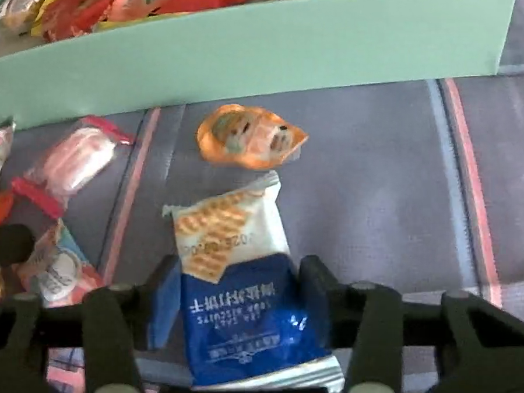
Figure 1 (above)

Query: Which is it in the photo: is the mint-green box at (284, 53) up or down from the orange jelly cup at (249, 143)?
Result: Up.
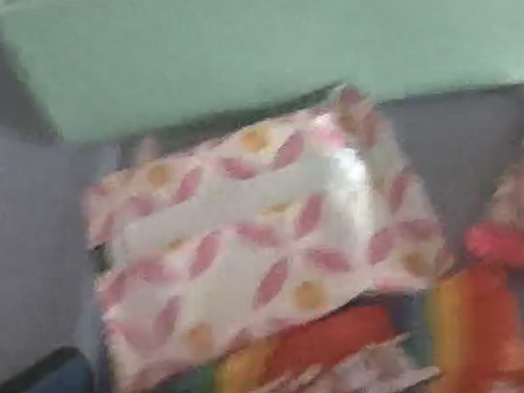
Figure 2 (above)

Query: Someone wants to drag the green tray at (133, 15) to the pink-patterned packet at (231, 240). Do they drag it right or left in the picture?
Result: Right.
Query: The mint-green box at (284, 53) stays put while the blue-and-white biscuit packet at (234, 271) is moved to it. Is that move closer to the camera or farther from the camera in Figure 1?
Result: Farther.
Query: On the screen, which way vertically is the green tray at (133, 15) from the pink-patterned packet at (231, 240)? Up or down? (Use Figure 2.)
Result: Up.
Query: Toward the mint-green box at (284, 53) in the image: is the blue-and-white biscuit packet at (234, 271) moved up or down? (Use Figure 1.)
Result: Up.
